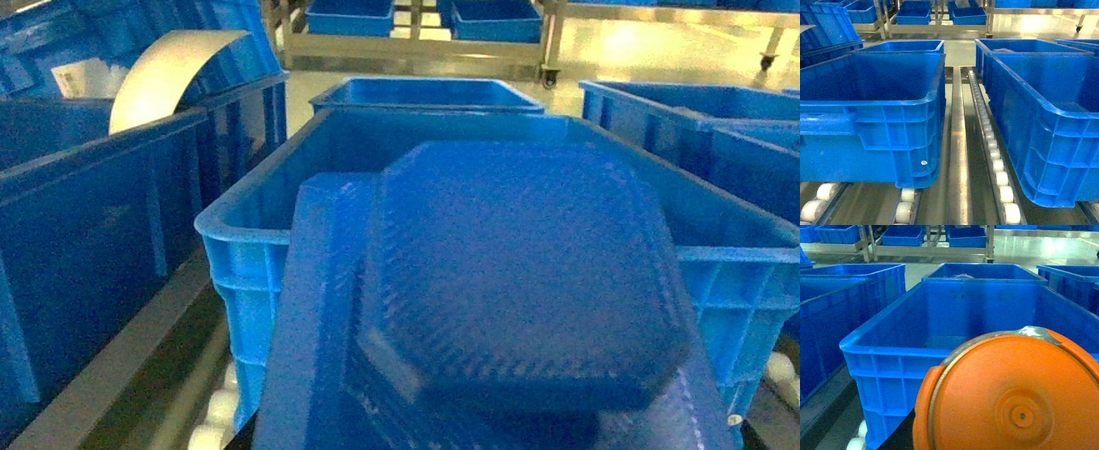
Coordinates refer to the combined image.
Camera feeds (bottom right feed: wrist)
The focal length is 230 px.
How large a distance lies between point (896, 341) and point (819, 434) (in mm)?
173

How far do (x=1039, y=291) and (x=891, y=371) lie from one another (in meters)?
0.478

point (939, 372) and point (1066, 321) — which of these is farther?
point (1066, 321)

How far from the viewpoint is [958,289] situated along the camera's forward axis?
0.609 meters

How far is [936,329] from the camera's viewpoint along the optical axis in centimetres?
65.2

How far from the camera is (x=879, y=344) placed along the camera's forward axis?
31.6 centimetres

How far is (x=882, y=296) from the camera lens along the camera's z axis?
815mm

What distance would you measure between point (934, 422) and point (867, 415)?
226 mm

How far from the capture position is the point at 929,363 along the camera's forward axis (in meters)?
0.224

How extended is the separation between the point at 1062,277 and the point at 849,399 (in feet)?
2.392

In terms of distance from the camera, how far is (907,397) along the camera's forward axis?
0.244 metres

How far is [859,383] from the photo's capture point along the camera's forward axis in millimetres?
250

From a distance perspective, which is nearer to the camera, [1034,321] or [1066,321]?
[1066,321]

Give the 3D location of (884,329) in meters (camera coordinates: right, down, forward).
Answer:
(-0.091, -0.012, 0.326)

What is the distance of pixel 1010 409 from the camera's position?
7.1 cm

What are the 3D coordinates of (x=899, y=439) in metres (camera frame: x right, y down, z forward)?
(-0.015, 0.032, 0.073)

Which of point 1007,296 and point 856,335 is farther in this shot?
point 1007,296

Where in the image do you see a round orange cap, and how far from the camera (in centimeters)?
[1023, 413], 7.0 centimeters
